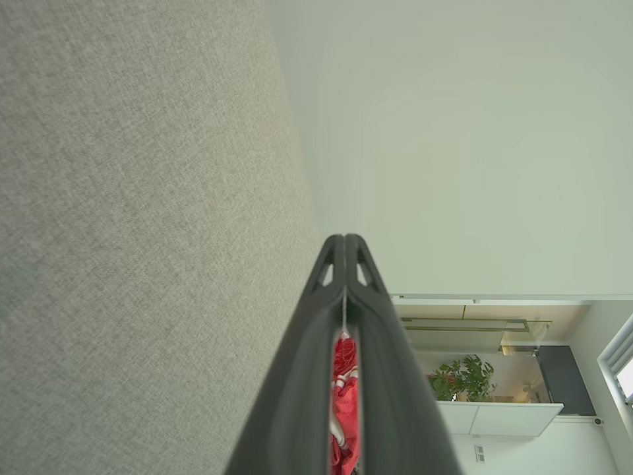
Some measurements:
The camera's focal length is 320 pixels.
1. depth of pixel <324, 45>
(in mm)
about 543mm
2. What's the length of the vector from pixel <60, 425> to pixel <488, 112>? (in mm)
about 633mm
3. Work out how far pixel <283, 317> is from the camera's viewpoint. (in mm)
about 322mm
4. Pixel <17, 253> is how far from the camera? (in mm)
about 114mm
5. what depth is pixel <488, 112> at
(in mm)
about 529mm
6. How far does the camera sit from pixel <608, 193>? (in mm)
about 572mm
7. Which has the larger depth value, pixel <60, 425> or pixel <315, 159>?
pixel <315, 159>
